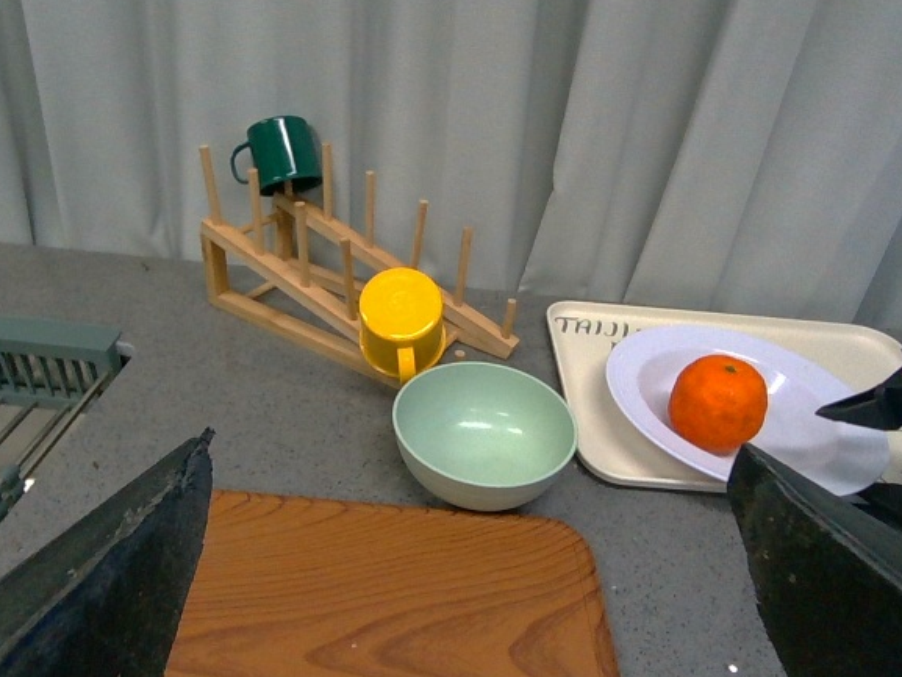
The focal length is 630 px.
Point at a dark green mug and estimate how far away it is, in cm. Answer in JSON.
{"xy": [283, 154], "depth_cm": 66.3}
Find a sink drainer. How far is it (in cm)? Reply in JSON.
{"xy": [0, 385], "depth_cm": 64.3}
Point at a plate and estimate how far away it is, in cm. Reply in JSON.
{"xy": [643, 376], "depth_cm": 59.2}
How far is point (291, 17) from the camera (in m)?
0.627
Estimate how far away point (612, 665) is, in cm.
36.2
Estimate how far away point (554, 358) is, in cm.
64.7
